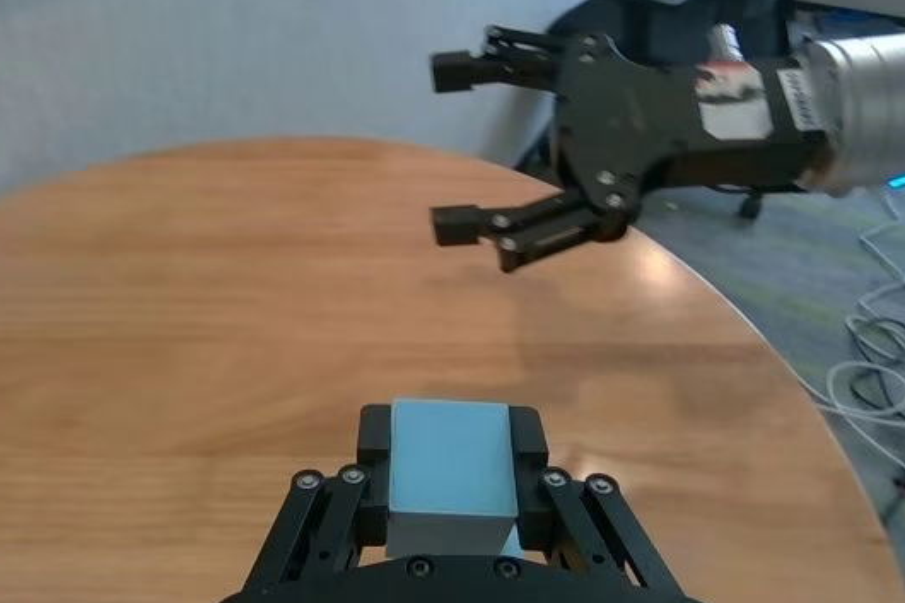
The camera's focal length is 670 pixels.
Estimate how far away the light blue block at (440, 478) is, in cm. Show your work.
Real size: about 2.8 cm
Edge pixels: (390, 478), (513, 478)
Size in the image = 513 - 390 = 123 px
Depth = focal length * real size / size in the image = 670 * 2.8 / 123 = 15.3 cm
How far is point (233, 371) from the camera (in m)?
0.365
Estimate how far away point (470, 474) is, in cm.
15.1
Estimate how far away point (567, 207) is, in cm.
25.1
